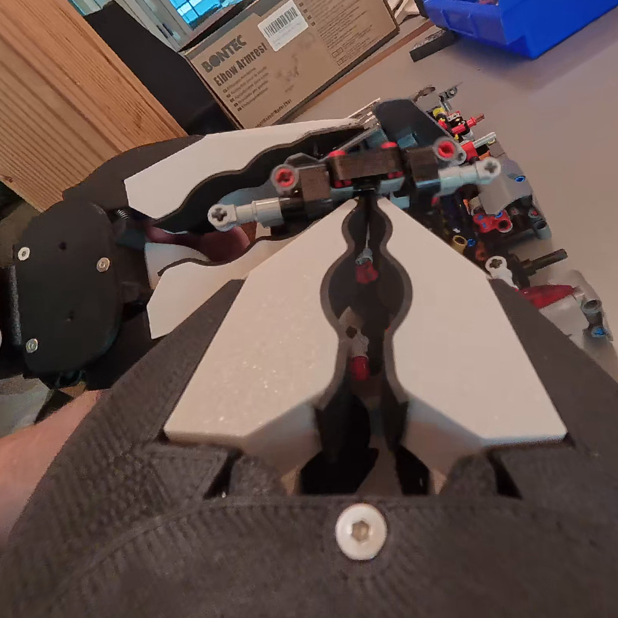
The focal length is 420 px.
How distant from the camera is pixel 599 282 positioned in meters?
0.173

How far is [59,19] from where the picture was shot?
21.18 inches

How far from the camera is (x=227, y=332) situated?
8.6 cm

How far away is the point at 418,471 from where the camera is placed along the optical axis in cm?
18.1

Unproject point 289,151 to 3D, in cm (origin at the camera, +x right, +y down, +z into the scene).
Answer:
(-0.6, -6.3, 15.9)

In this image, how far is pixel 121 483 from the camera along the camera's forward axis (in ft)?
0.218

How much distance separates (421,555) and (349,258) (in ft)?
0.213

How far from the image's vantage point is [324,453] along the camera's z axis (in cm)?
20.2

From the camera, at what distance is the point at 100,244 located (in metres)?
0.182

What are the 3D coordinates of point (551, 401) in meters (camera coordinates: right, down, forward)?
(0.040, 0.014, 0.067)

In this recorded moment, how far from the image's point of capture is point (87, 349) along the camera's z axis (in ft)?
0.587

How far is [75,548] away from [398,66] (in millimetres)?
578

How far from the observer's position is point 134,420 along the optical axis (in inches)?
2.90

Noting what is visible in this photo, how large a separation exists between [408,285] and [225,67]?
1.920ft

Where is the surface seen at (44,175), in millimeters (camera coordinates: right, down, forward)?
(-337, -183, 586)
